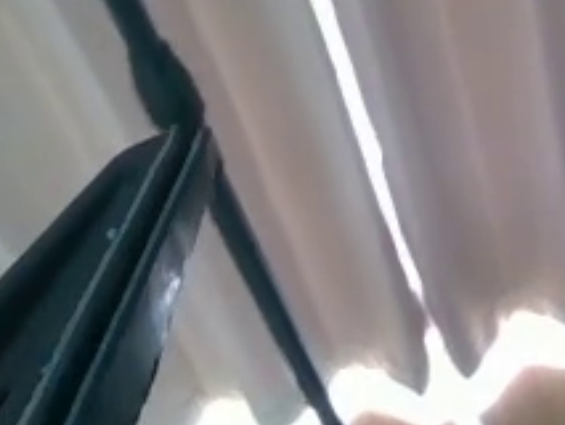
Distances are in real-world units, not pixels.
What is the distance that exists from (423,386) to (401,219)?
0.324 meters

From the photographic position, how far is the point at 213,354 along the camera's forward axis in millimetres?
1130

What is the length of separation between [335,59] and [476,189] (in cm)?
27.8

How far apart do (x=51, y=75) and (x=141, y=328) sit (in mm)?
728

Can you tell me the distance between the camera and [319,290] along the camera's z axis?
1.117 meters

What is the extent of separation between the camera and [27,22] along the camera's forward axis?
80.1 centimetres

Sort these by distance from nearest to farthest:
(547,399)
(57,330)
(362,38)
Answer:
(57,330), (362,38), (547,399)

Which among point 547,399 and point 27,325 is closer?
point 27,325

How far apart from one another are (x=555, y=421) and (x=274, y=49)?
64.5 cm

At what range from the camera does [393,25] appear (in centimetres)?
83.9

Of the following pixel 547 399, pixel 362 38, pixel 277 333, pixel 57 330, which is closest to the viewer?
pixel 57 330

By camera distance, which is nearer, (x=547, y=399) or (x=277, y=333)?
(x=277, y=333)

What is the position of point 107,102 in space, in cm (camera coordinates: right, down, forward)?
(-15.6, -10.3, 85.5)

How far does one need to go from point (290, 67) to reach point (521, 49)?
9.25 inches

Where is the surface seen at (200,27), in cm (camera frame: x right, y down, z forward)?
(-7.3, -17.5, 84.9)

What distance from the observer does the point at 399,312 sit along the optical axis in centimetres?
110.2

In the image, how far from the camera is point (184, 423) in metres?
1.256

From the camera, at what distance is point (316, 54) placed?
2.769ft

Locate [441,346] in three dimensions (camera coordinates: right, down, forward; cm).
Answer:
(22.2, 18.5, 119.7)

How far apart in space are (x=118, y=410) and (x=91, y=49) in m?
0.715

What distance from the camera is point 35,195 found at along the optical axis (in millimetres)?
948

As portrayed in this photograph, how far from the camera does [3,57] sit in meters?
0.834

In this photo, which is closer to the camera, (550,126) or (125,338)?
(125,338)
